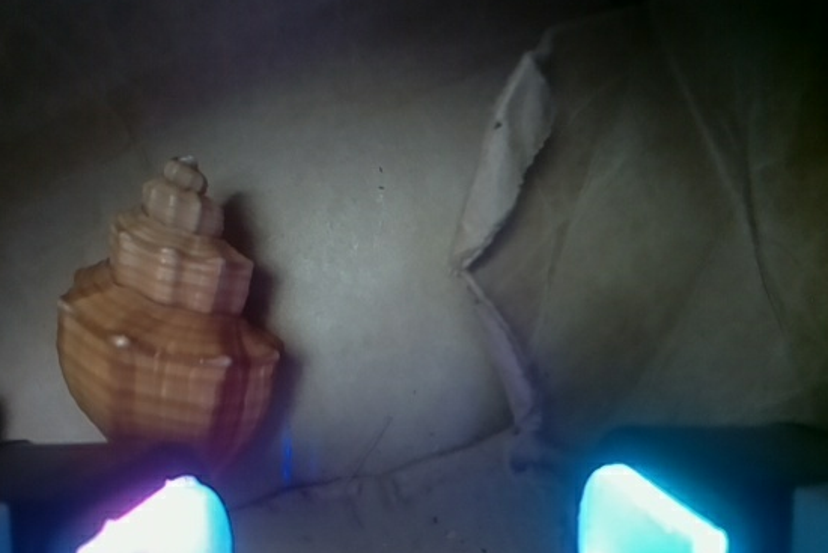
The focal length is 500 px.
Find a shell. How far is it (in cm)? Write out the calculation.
Position in the image: (160, 357)
Opposite edges: (67, 383), (249, 283)
Span in the image = √((249 − 67)² + (383 − 283)²) = 208 px
Actual span ≈ 3.0 cm
Depth = focal length × actual span / span in the image = 500 × 3.0 / 208 = 7.2 cm
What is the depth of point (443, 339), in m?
0.093
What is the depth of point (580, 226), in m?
0.092
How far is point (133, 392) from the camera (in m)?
0.067
